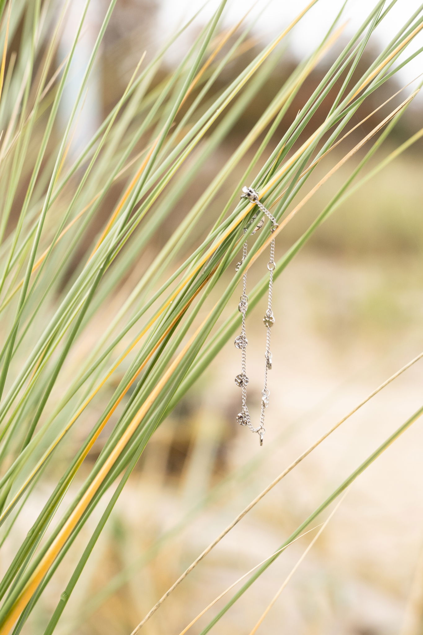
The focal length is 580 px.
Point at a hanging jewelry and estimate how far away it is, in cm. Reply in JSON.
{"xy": [266, 321], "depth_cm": 20.9}
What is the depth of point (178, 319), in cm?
16.6
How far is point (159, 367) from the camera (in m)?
0.168
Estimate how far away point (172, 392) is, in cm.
16.9
